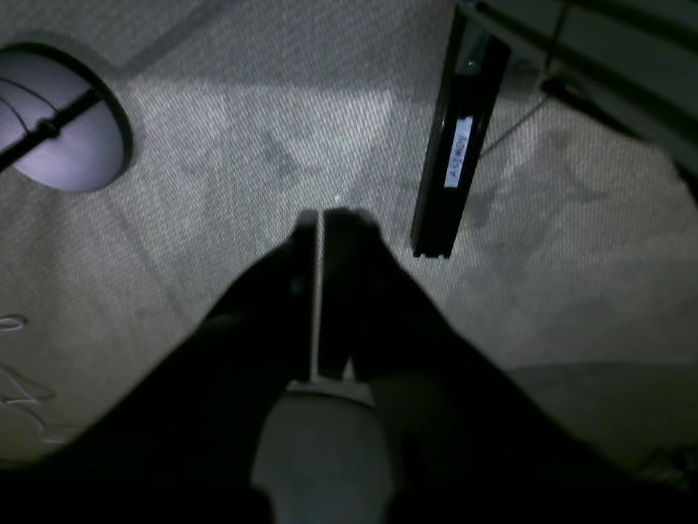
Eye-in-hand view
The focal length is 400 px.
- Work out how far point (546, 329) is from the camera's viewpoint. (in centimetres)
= 76.8
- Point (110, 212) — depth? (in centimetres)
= 65.1
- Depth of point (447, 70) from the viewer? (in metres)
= 0.514
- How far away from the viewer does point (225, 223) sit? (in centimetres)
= 66.1
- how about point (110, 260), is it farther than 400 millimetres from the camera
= yes
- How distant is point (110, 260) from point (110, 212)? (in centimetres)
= 10.7
